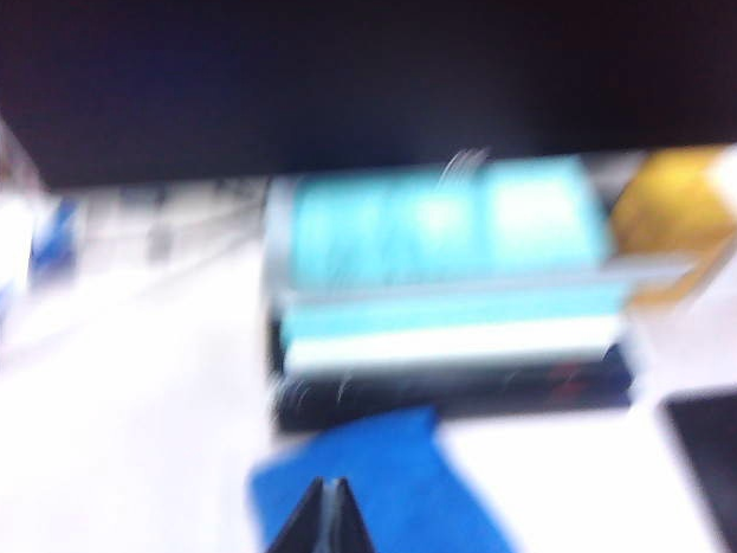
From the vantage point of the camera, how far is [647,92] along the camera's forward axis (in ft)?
1.085

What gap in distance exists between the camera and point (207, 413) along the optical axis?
458 millimetres

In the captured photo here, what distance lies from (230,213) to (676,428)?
1.576 ft

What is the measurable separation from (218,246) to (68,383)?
0.188m

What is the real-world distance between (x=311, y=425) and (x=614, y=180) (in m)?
0.369

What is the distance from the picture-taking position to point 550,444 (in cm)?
43.8

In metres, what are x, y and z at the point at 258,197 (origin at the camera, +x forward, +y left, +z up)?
(0.587, 0.119, 0.086)

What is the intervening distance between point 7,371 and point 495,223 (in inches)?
17.62

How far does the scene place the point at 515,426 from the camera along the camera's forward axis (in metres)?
0.446

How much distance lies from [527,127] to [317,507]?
0.309 meters

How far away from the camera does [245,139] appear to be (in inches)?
12.79

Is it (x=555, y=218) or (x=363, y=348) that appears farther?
(x=555, y=218)

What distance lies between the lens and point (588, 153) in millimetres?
366

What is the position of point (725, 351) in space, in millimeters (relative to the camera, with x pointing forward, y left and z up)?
(489, -327, -68)

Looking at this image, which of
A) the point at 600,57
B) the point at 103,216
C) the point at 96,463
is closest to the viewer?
the point at 600,57

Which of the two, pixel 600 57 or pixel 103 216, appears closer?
pixel 600 57

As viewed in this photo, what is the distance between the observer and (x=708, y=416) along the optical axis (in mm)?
447

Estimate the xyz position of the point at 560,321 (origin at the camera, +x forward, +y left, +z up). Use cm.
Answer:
(41.6, -14.9, -3.5)

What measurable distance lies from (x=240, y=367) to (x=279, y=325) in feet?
0.222

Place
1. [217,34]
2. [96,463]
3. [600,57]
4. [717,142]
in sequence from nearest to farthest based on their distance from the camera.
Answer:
[217,34] < [600,57] < [717,142] < [96,463]

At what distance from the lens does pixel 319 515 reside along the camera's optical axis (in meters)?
0.083

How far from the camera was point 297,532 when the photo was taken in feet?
0.260
